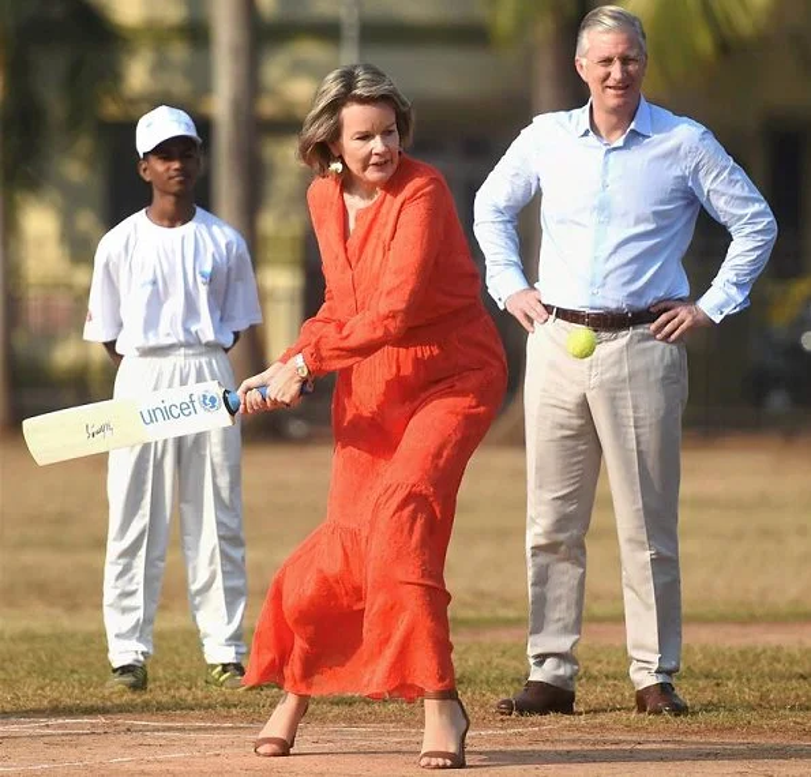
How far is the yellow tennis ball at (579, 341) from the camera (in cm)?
1625.0
